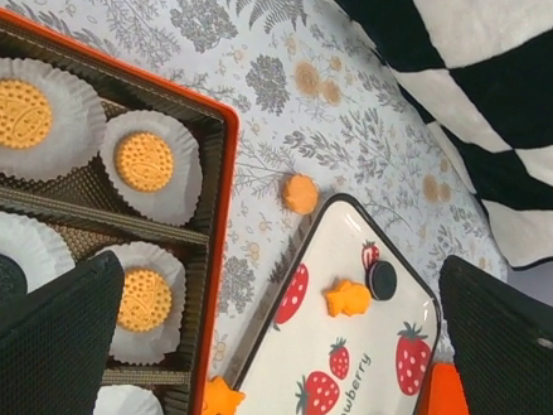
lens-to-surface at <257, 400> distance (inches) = 19.8
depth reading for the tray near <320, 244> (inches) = 22.7
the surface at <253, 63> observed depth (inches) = 21.3
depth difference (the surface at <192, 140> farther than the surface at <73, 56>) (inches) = 3.7
